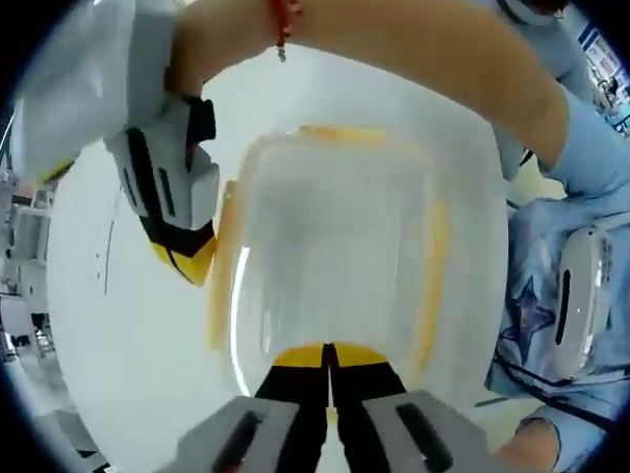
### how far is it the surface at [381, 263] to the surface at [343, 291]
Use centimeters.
approx 4.4 centimeters

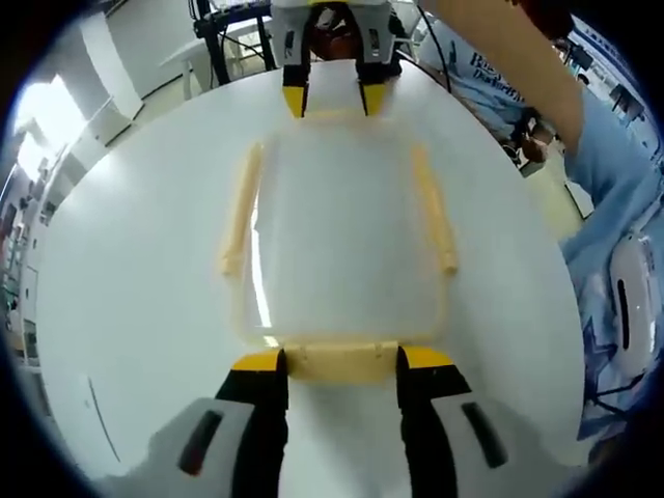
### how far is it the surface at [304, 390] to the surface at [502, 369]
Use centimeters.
approx 14.0 centimeters

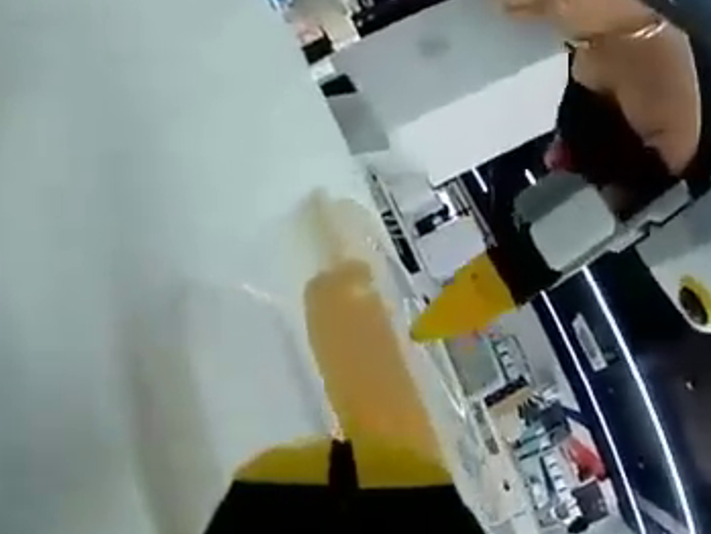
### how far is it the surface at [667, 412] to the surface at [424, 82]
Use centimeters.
approx 406.2 centimeters

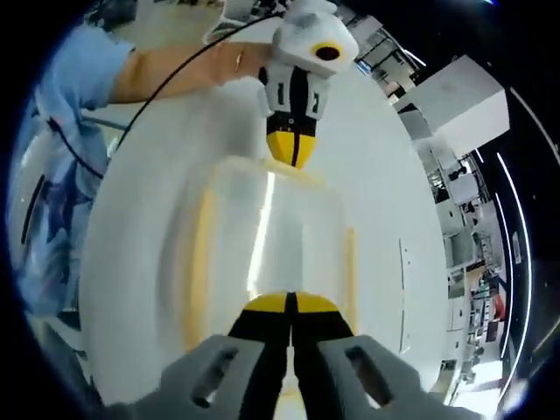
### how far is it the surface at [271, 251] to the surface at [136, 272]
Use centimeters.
approx 15.7 centimeters

